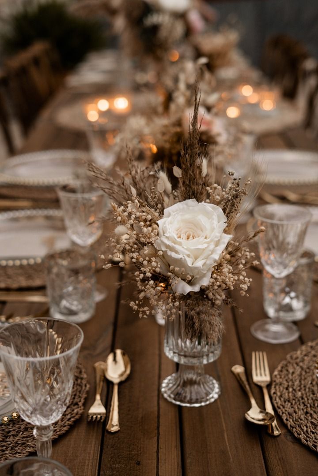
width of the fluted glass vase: 7.2cm
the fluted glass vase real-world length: 11.9cm
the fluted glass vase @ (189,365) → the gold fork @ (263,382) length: 9.6cm
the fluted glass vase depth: 102.5cm
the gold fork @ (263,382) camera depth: 104.7cm
